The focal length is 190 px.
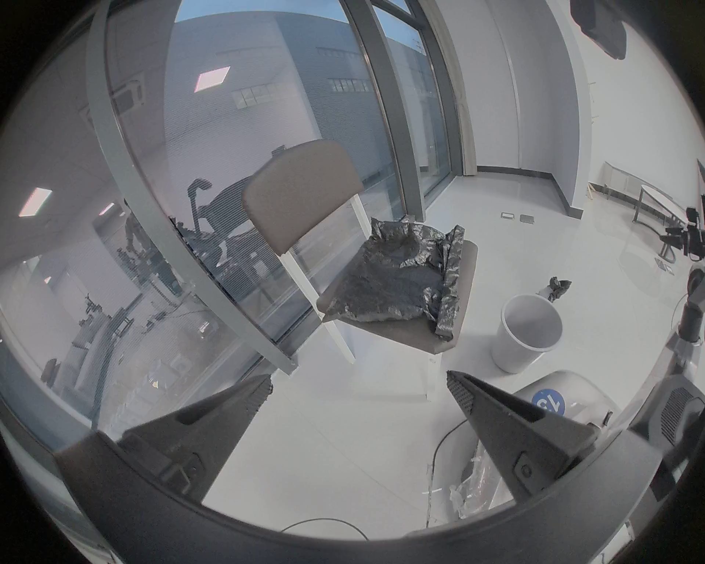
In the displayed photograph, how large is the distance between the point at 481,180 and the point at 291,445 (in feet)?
9.886

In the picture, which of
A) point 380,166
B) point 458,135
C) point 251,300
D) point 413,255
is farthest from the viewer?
point 458,135

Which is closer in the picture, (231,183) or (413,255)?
(413,255)

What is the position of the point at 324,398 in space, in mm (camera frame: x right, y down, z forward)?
(-117, 485, 717)

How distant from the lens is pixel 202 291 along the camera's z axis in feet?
1.644

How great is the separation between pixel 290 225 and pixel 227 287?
495mm

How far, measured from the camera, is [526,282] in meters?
0.800

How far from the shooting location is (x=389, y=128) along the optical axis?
1.129m

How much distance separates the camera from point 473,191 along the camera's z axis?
69.36 inches

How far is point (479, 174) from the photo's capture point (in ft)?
7.010

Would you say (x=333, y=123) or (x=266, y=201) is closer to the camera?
(x=266, y=201)

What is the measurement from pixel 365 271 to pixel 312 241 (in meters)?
0.573

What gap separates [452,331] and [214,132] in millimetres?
967

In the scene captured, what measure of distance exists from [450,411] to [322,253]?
0.960 m

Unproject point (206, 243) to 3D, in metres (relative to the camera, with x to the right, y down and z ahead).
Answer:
(-0.551, -0.148, 0.607)

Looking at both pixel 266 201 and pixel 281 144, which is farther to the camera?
pixel 281 144

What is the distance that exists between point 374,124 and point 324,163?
1006mm

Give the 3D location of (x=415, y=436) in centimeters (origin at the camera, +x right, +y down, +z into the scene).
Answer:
(21.8, 53.0, 52.3)

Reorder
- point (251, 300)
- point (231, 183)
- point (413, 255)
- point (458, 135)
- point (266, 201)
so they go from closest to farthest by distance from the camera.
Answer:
point (266, 201), point (413, 255), point (231, 183), point (251, 300), point (458, 135)

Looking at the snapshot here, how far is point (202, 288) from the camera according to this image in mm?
501

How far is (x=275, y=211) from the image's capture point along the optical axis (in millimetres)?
389

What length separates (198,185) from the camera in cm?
52.7

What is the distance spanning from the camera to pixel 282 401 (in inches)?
29.31
